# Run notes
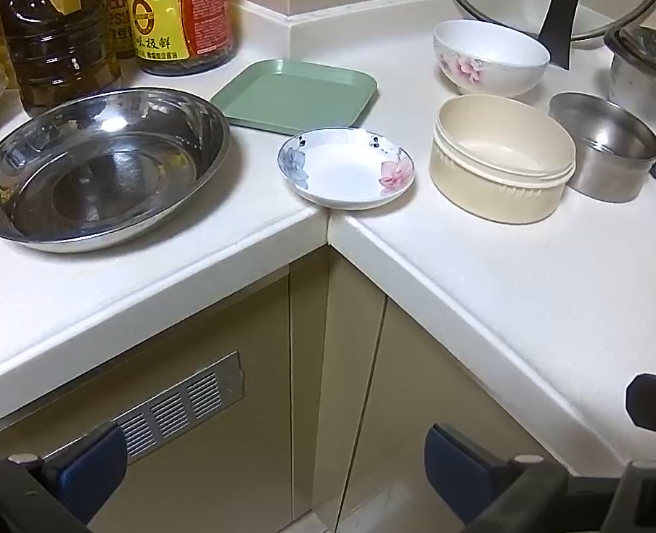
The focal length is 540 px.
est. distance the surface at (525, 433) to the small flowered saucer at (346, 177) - 23cm
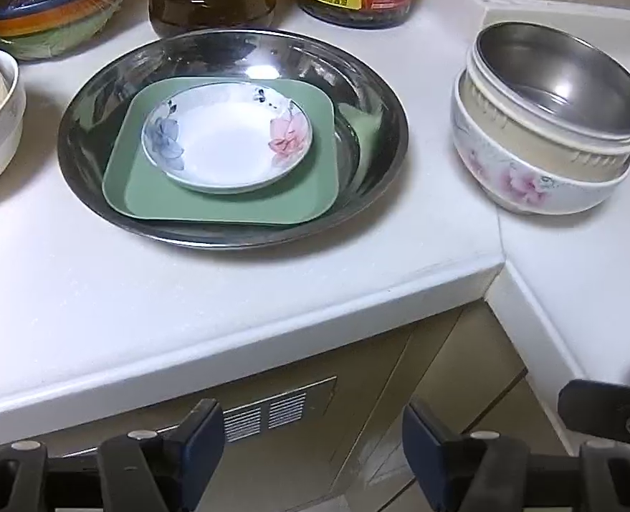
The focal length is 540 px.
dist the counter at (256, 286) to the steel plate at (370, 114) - 14cm
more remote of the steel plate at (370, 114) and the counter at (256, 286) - the steel plate
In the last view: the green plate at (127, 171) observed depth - 31cm
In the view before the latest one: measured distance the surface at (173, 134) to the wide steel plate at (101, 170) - 7cm
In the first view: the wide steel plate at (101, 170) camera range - 40cm
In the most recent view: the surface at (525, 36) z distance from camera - 31cm
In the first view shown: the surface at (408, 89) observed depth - 54cm
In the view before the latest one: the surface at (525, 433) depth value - 33cm
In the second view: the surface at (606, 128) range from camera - 30cm
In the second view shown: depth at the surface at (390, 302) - 29cm
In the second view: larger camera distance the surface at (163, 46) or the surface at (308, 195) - the surface at (163, 46)
